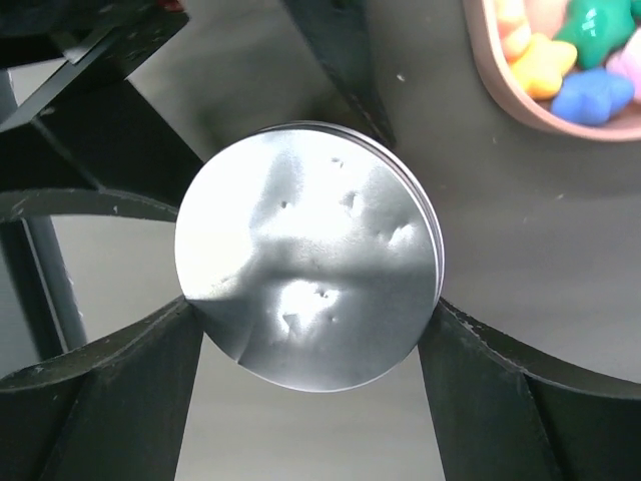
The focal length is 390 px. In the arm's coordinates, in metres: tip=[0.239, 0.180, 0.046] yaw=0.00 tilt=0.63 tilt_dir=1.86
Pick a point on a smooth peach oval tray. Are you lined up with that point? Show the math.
Smooth peach oval tray: at (546, 14)
Spot straight below the gripper: (310, 297)
Gap right in the image ≈ 0.077 m
Gap up in the image ≈ 0.101 m
Image right, in the arm's axes = (cos(yaw), sin(yaw)) = (cos(0.00), sin(0.00)) = (1.000, 0.000)
Image up, in the arm's axes = (-sin(yaw), cos(yaw)) = (0.000, 1.000)
Move = gap right × image right + gap up × image up = 0.077 × (1.000, 0.000) + 0.101 × (0.000, 1.000) = (0.077, 0.101) m
Goal = tip + move = (0.239, 0.180) + (0.077, 0.101) = (0.316, 0.281) m
Length of the move = √(0.077² + 0.101²) = 0.127 m
Lined up (within 0.02 m)? 0.127 ≥ 0.02, so no
